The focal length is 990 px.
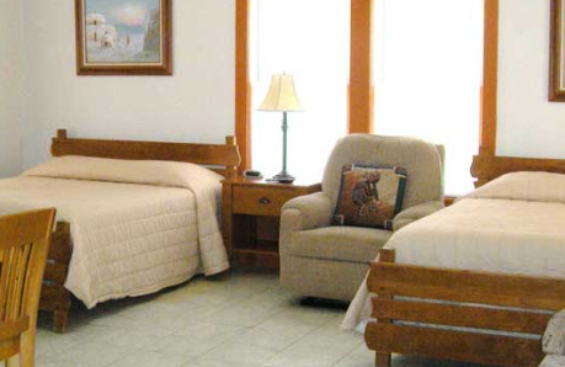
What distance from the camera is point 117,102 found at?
7.25 meters

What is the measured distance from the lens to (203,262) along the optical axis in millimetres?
6304

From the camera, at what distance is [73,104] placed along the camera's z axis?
24.3ft

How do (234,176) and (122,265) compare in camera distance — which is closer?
(122,265)

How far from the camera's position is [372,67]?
6474 mm

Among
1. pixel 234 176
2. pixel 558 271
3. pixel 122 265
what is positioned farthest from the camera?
pixel 234 176

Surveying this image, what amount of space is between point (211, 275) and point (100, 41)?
205cm

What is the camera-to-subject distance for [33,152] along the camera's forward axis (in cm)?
763

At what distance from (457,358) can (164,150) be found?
3.27 meters

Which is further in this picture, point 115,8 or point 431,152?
point 115,8

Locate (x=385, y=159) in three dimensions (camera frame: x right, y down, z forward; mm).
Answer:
(629, -147, 6022)

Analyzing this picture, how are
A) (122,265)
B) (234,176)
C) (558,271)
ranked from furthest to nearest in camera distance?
1. (234,176)
2. (122,265)
3. (558,271)

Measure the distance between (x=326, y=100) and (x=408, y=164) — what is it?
0.93m

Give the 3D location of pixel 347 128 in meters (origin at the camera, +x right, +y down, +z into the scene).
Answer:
(0.43, -0.36, 6.55)

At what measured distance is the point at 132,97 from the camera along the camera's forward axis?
7188mm

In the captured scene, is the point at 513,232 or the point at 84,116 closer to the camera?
the point at 513,232

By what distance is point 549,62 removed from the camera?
6.02m

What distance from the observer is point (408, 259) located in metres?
4.45

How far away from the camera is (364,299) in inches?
182

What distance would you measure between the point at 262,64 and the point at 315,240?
172 cm

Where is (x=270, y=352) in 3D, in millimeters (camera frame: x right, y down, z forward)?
(-60, 821, 4846)

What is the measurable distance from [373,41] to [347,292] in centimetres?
182

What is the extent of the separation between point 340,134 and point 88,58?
204 cm
